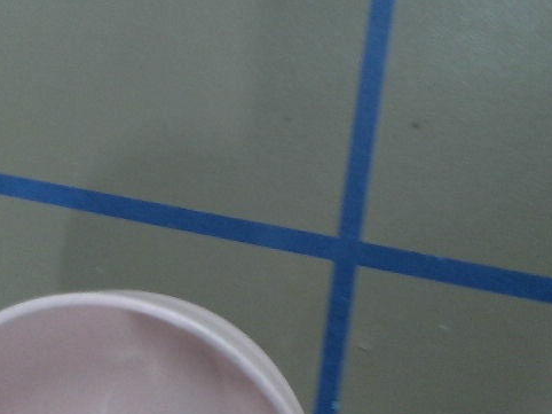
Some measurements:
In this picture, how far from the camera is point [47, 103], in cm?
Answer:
25.3 cm
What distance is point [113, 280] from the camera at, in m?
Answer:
0.244 m
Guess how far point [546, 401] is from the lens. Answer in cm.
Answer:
20.9 cm
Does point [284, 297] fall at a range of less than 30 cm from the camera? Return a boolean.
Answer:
true
